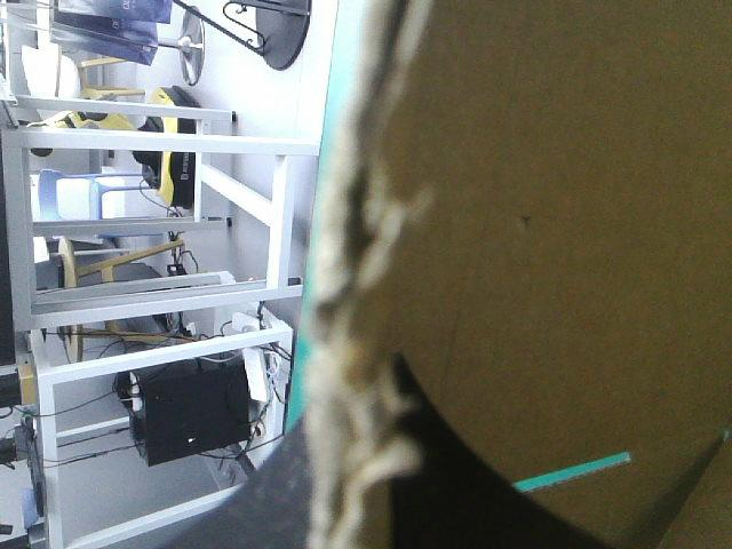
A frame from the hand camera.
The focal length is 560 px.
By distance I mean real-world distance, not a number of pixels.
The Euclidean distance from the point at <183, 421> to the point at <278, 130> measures 124 cm.
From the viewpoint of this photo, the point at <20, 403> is 184 cm away.
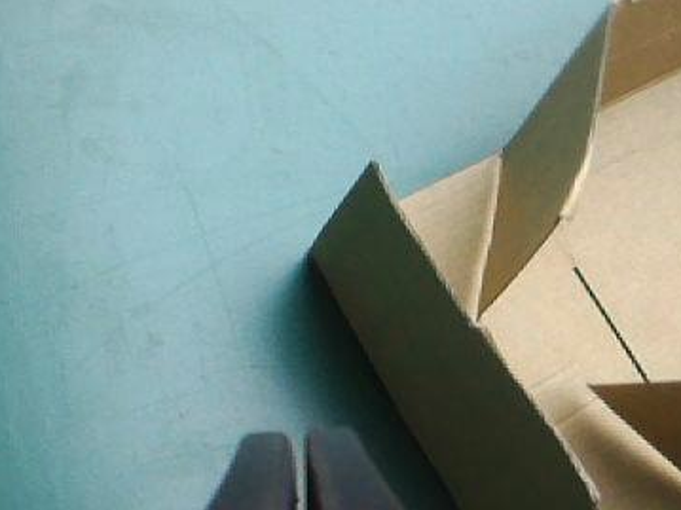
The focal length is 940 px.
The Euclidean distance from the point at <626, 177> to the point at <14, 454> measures 29 cm.
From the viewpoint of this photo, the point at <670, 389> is 34 cm away.
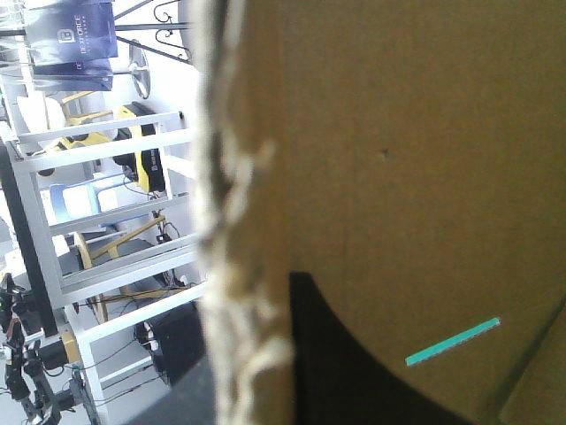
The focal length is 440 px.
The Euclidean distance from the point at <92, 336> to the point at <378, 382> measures 204 cm.
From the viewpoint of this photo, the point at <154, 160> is 322 cm away.
